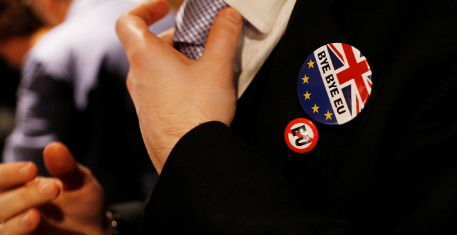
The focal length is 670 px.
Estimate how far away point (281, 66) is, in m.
0.50
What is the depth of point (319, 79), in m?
0.48
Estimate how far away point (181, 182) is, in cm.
46.0
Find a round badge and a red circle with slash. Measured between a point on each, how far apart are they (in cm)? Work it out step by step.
Round badge: pixel (334, 83), depth ~ 47.1 cm
Red circle with slash: pixel (301, 135), depth ~ 48.0 cm
Difference in the image plane ~ 4.3 cm
Depth difference = 48.0 - 47.1 = 0.9 cm
Total distance = sqrt(difference in the image plane**2 + depth difference**2) = sqrt(4.3**2 + 0.9**2) = 4.4 cm
